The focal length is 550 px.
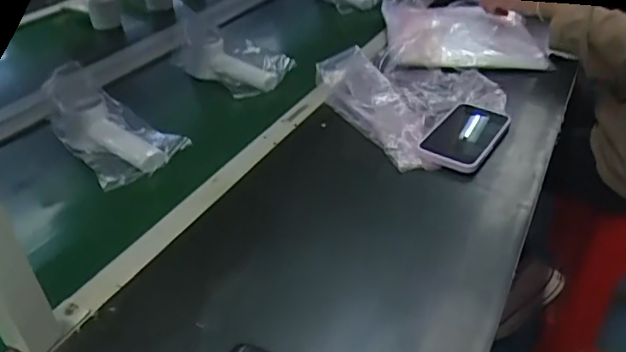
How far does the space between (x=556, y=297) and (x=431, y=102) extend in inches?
26.59

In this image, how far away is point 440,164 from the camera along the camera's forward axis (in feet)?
2.106

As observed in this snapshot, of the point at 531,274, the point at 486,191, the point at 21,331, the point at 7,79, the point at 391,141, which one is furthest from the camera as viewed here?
the point at 7,79

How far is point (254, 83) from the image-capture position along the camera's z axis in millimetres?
869

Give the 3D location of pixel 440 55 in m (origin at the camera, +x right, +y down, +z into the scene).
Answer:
(0.217, -0.205, 0.940)

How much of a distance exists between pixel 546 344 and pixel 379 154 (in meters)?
0.780

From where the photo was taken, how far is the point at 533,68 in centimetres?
90.7

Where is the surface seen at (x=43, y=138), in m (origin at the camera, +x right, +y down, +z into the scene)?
(-0.349, -0.048, 0.717)

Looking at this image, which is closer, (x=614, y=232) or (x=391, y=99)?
(x=391, y=99)

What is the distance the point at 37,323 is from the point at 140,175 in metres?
0.259

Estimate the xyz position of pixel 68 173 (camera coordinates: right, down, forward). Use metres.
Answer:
(-0.289, -0.003, 0.654)

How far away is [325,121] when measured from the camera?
28.78 inches

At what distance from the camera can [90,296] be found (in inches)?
19.06

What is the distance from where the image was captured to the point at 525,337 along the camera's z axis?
48.10 inches

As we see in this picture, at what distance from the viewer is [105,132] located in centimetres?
68.8

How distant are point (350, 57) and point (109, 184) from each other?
39.4 cm

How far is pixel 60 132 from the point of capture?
2.338 feet

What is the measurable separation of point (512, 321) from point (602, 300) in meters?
0.220

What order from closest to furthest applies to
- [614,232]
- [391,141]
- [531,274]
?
[391,141]
[614,232]
[531,274]

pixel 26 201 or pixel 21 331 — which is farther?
pixel 26 201

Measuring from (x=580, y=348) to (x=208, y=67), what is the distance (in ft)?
3.150

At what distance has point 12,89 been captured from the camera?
195.7cm

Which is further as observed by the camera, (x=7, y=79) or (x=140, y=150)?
(x=7, y=79)
